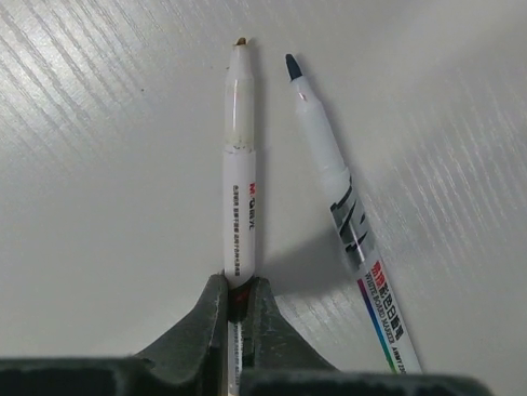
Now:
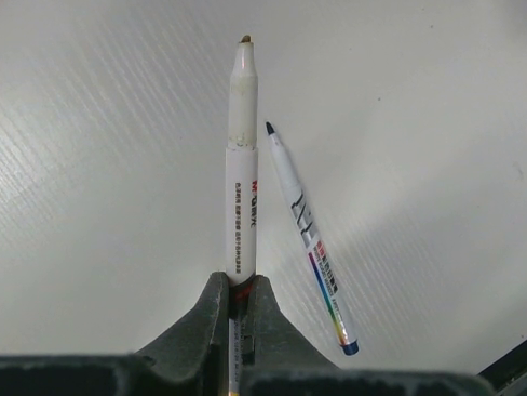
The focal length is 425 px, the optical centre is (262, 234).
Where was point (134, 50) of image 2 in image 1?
out of view
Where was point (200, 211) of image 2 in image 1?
[183, 211]
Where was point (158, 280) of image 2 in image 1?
[134, 303]
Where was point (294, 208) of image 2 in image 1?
[335, 211]
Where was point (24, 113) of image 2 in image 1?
out of view
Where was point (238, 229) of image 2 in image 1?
moved
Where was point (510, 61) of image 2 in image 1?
out of view
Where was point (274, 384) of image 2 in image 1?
on the gripper
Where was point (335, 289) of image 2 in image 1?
[399, 333]
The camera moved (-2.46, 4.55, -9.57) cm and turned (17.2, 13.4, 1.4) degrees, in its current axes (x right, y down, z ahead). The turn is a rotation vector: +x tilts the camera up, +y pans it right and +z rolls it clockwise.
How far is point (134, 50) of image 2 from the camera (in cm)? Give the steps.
Match in image 1: out of view, so can't triangulate
Depth by eye ~ 20.7 cm
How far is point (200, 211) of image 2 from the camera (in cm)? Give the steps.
Match in image 1: (183, 211)
Lens distortion: small
With the camera's turn undone = (183, 211) rotated by (-17.2, -13.4, -1.4) degrees = (69, 348)
Shift in y = 348 - 211 = 137 px
Pixels from centre = 348 - 234 = 114 px
Depth = (focal length * move down - pixels from centre * move ahead) / shift = (425 * 4.55 - 114 * (-9.57)) / 137 = (1933.75 - (-1090.98)) / 137 = 3024.73 / 137 = 22.1 cm
